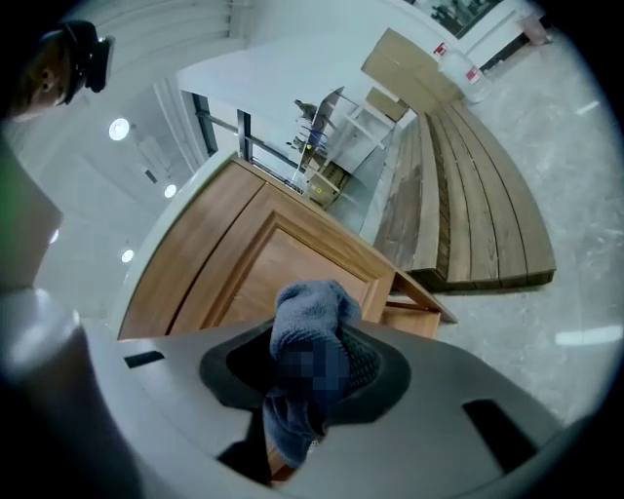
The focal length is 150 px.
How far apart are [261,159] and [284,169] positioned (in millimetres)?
769

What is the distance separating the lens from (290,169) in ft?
11.679

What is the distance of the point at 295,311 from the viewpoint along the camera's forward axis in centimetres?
7.0

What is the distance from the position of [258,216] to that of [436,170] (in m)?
0.838

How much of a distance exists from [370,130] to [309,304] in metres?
2.144

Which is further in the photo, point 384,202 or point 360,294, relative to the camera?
point 384,202

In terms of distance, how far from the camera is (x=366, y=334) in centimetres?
6.3

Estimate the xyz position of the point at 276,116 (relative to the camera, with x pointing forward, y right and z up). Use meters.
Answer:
(2.057, -0.565, 2.231)

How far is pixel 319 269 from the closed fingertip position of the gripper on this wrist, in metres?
0.121

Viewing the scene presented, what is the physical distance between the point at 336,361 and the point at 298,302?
0.124ft

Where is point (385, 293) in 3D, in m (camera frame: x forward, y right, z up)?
(0.242, 0.140, -0.090)

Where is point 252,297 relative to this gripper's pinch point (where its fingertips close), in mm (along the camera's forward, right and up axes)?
(81, -71, -20)

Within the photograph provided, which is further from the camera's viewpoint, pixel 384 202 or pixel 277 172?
pixel 277 172

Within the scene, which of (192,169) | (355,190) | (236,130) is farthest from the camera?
(192,169)

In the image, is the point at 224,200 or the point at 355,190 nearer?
the point at 224,200

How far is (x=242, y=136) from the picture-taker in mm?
3067

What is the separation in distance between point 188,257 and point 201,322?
0.287 feet

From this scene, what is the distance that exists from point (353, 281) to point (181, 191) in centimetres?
30.7

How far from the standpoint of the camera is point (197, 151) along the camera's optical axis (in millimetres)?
3892

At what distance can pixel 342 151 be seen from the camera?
6.551ft

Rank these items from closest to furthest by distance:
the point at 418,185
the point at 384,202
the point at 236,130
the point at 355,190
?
the point at 418,185 < the point at 384,202 < the point at 355,190 < the point at 236,130

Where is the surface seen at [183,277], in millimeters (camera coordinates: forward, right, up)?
(159, -167, -44)

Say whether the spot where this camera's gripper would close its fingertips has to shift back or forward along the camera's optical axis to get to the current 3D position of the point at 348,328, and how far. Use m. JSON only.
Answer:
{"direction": "back", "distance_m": 0.035}

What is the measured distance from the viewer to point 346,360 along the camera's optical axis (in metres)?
0.066

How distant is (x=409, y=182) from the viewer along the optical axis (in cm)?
70.5

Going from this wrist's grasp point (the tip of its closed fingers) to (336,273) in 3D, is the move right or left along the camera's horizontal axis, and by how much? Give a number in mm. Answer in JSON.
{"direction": "right", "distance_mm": 52}

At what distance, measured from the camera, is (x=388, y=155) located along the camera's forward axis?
1.024 metres
